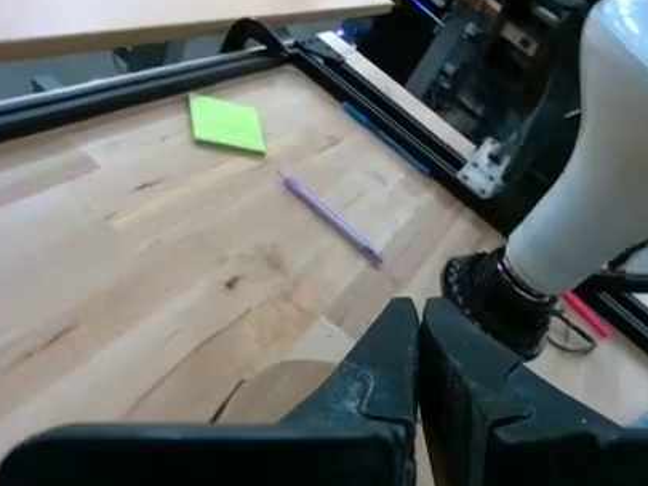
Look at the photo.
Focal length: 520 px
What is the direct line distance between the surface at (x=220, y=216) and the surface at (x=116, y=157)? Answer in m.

Close to 0.10 m.

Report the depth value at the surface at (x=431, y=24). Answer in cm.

211 cm, roughly.

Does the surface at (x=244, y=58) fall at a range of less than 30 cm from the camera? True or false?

False

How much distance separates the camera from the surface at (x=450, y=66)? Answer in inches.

The camera is 85 in from the surface at (x=450, y=66).

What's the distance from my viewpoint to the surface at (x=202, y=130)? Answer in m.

I'd estimate 0.53 m.

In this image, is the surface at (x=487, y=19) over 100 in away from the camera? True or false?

False

